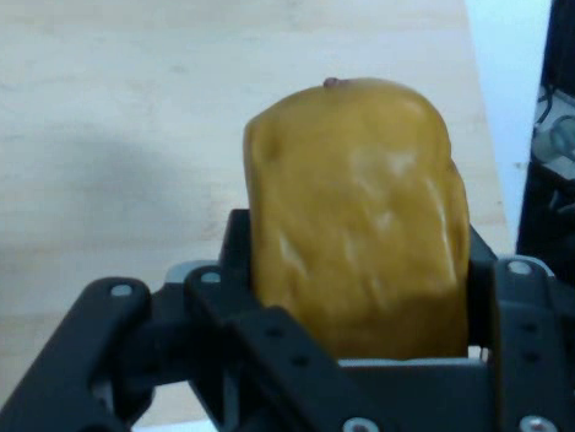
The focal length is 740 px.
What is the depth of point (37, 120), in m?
0.309
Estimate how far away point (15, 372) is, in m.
0.281
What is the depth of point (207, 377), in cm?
14.3
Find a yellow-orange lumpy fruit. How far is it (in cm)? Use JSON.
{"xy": [358, 216], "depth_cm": 15.4}
